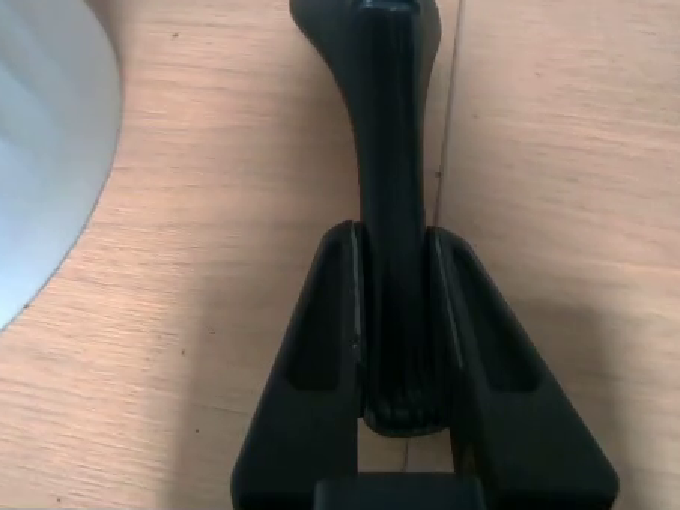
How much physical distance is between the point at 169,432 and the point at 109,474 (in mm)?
21

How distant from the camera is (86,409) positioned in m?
0.150

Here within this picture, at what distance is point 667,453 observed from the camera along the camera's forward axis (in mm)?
133

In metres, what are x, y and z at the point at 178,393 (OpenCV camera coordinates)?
(-0.048, 0.041, 0.148)

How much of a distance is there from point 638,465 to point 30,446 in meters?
0.175

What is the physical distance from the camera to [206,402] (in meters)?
0.148

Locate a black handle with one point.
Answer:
[382,107]

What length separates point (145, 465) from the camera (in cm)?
14.5

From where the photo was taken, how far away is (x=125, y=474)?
0.145 m

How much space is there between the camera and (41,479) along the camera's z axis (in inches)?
5.76

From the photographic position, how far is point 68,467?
0.479ft

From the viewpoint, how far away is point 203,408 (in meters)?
0.148

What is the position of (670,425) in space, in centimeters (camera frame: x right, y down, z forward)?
(9.3, 4.8, 13.5)

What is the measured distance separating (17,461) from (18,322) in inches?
1.64
